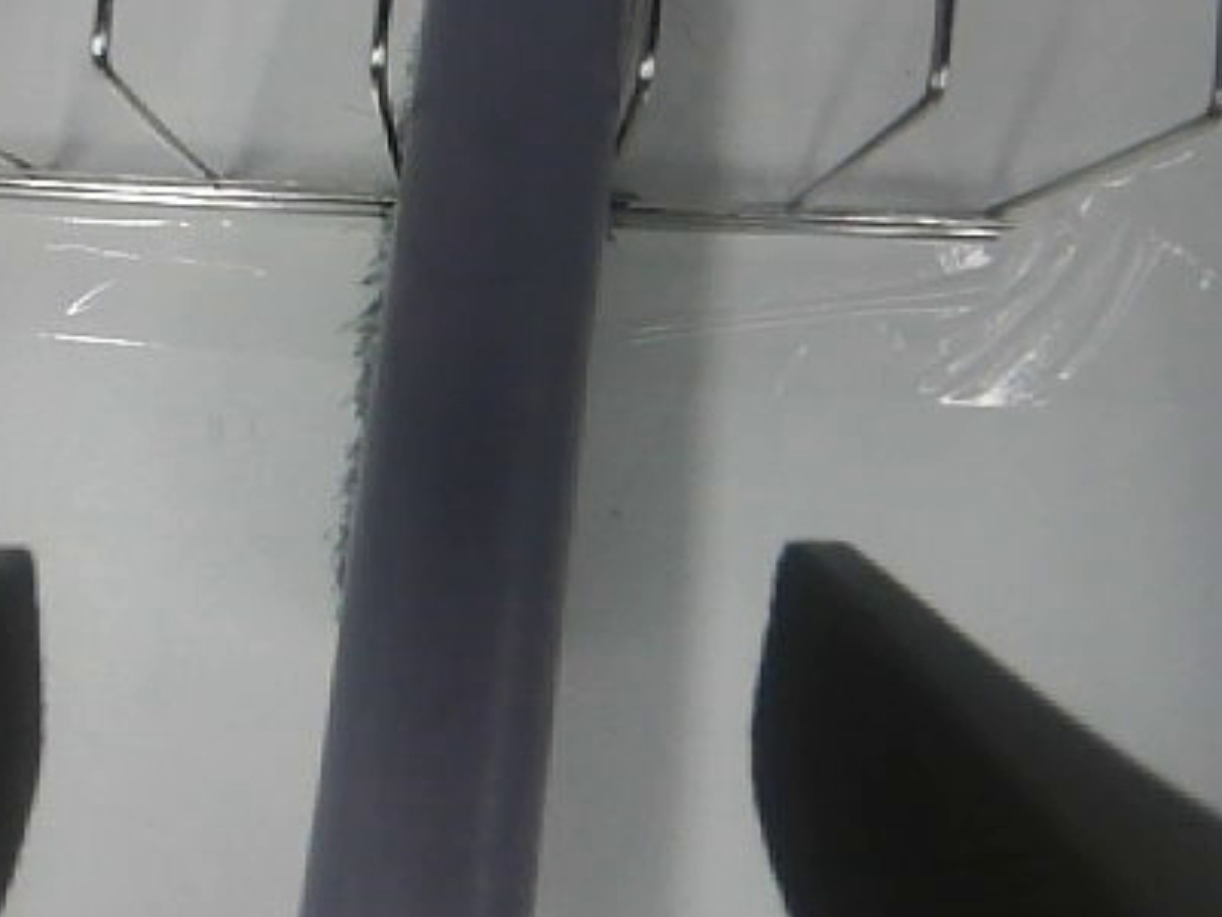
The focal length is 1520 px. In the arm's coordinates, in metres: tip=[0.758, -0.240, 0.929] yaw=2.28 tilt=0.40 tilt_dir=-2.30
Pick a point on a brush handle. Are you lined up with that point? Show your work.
Brush handle: at (487, 377)
Where the gripper would land: (420, 515)
Offset right in the picture ≈ 0.009 m
Offset up in the picture ≈ 0.018 m
Picture right, in the arm's axes = (cos(yaw), sin(yaw)) = (cos(2.28), sin(2.28)) = (-0.651, 0.759)
Picture up, in the arm's axes = (-sin(yaw), cos(yaw)) = (-0.759, -0.651)
Move = offset right * picture right + offset up * picture up = 0.009 * (-0.651, 0.759) + 0.018 * (-0.759, -0.651) = (-0.020, -0.005) m
New position = tip + move = (0.758, -0.240) + (-0.020, -0.005) = (0.738, -0.245) m
Distance to move = sqrt((-0.020)^2 + (-0.005)^2) = 0.021 m
Lined up (within 0.02 m)? 0.021 >= 0.02, so no
